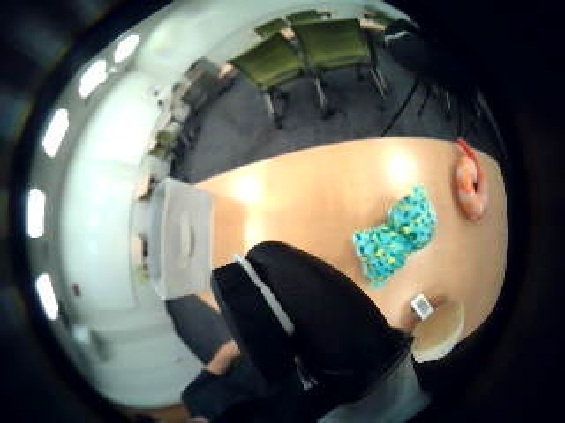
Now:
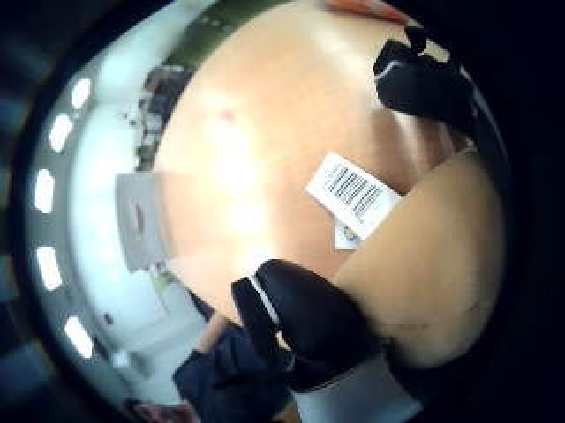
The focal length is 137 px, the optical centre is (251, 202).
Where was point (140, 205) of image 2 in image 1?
[194, 227]
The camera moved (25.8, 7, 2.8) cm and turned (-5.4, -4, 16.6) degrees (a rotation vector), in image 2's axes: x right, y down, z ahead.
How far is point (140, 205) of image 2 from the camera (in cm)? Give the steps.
Same point in image 1: (194, 227)
Lens distortion: too large to triangulate
Depth ≈ 38.2 cm
